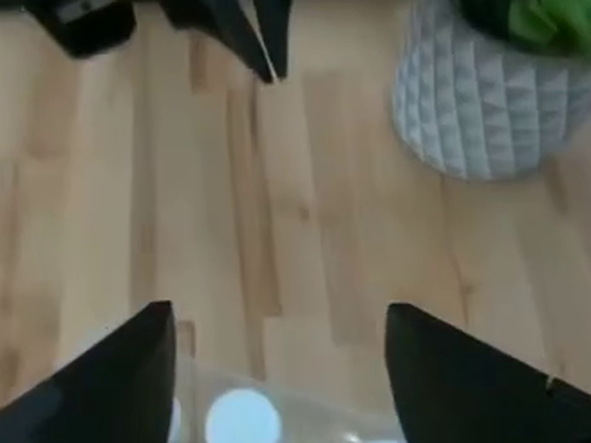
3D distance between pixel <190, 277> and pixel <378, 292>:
4 inches
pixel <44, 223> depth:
14 inches
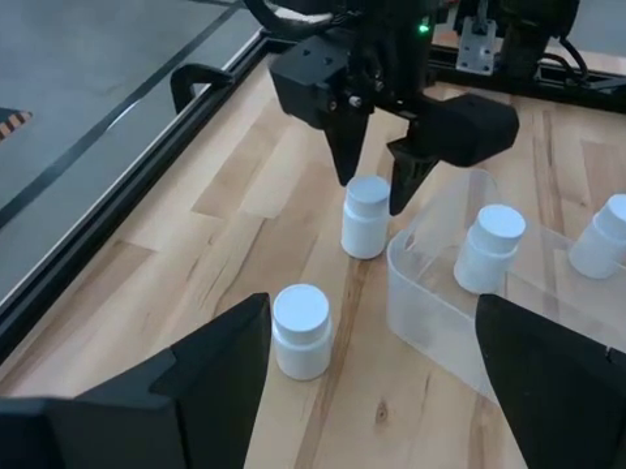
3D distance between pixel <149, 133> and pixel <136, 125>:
5 inches
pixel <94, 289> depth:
15 inches
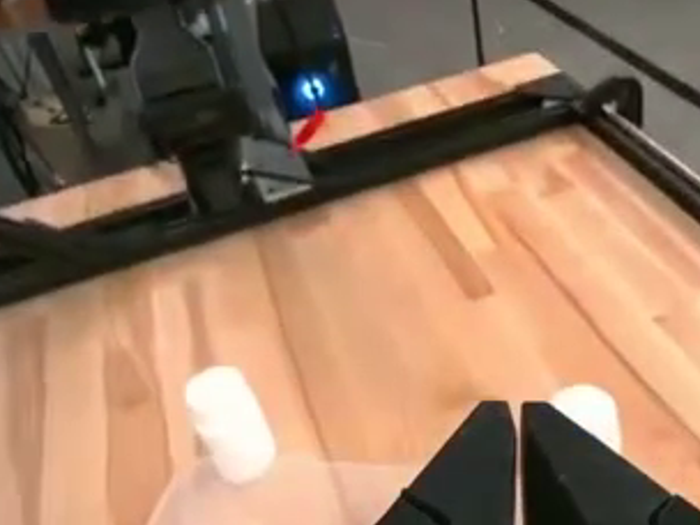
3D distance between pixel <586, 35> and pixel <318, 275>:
117 inches
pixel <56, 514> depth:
20 inches
